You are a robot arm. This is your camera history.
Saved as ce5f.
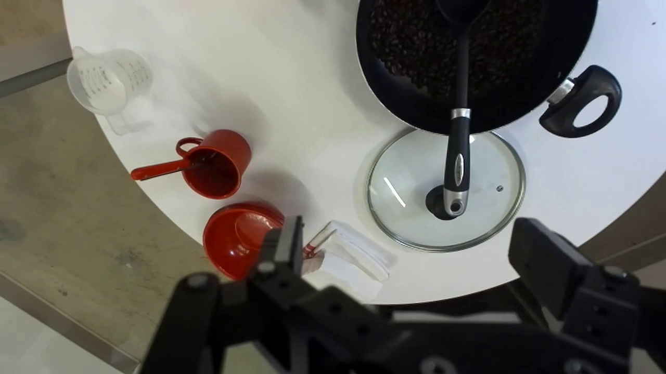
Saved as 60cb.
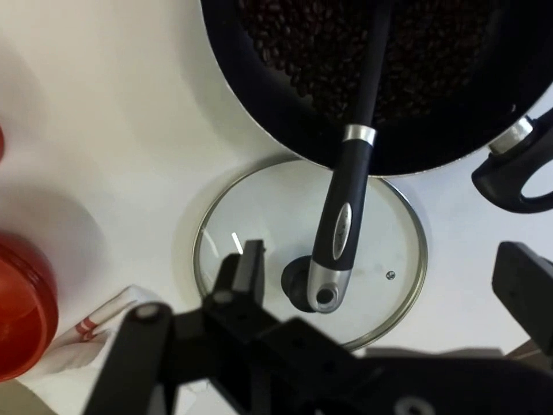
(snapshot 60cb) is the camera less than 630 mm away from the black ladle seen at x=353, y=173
yes
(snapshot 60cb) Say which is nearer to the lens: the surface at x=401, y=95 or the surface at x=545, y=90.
The nearer one is the surface at x=545, y=90.
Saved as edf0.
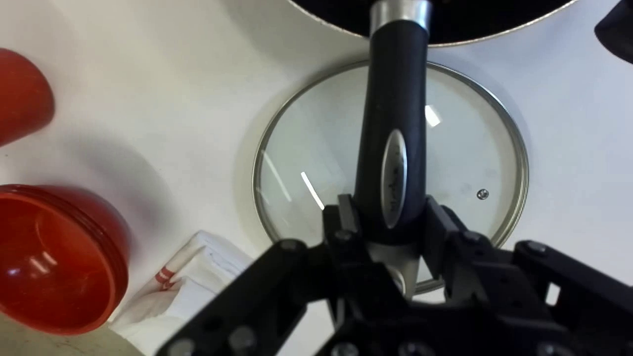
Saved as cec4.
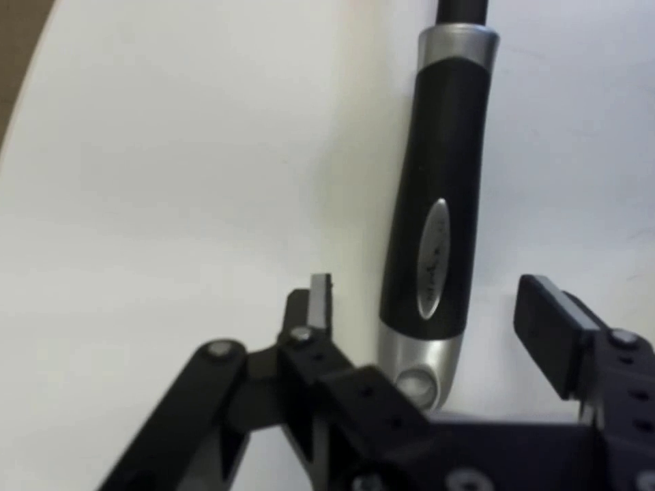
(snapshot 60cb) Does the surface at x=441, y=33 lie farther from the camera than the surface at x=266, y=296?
no
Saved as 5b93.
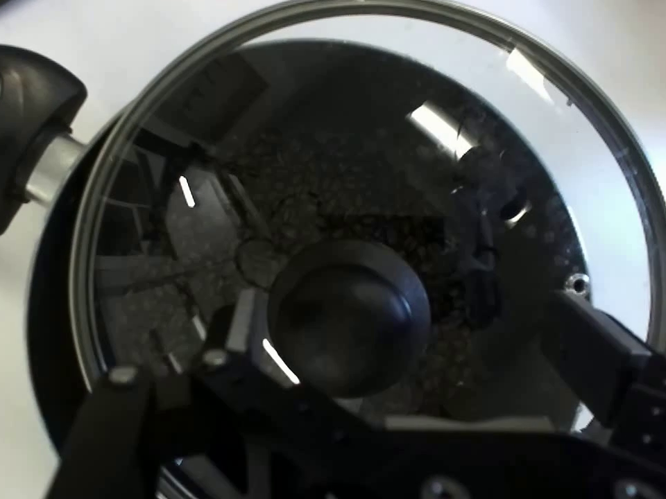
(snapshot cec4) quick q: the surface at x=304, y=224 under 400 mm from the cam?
yes
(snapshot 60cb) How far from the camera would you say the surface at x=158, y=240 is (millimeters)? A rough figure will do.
Its depth is about 444 mm.
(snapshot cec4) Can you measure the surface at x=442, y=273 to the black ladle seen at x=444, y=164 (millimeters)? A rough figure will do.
Approximately 34 mm.
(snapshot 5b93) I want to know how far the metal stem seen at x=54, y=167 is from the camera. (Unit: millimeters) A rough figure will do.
Looks like 248 mm.
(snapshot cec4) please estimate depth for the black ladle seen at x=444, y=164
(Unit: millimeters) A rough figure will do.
Depth: 158 mm.
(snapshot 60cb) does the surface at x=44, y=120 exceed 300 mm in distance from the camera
yes
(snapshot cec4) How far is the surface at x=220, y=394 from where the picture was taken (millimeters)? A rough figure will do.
About 100 mm.
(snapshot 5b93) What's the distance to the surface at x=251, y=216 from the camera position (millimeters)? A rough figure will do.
I'd estimate 240 mm.
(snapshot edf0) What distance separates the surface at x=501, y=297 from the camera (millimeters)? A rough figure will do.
Approximately 92 mm.
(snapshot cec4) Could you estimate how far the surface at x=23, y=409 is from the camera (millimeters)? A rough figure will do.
203 mm, roughly.
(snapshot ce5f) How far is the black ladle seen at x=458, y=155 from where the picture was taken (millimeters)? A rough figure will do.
The camera is 450 mm from the black ladle seen at x=458, y=155.
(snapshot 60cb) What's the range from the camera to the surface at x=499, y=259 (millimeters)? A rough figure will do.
Around 156 mm.
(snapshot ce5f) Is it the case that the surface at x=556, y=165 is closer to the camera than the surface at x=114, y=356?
yes
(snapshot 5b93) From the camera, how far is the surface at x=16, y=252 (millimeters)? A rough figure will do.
Roughly 306 mm from the viewpoint.
